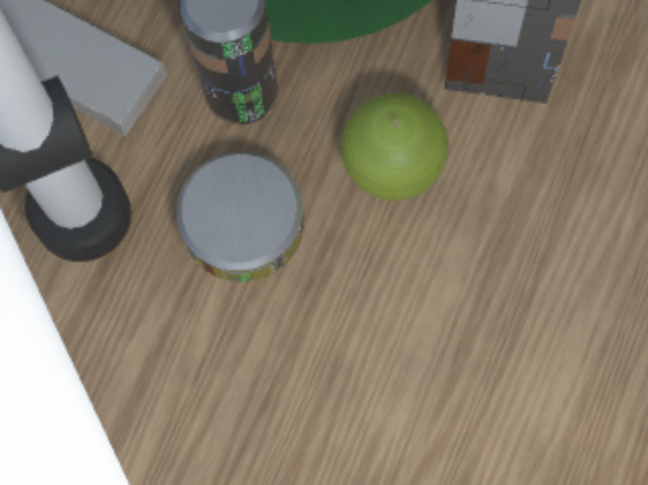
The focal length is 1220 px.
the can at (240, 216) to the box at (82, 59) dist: 17.2 centimetres
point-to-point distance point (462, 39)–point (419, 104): 5.0 centimetres
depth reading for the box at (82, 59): 86.3 centimetres
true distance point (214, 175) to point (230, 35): 11.3 centimetres
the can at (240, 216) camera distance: 80.8 centimetres
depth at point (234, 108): 83.6 centimetres
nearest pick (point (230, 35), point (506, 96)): point (230, 35)
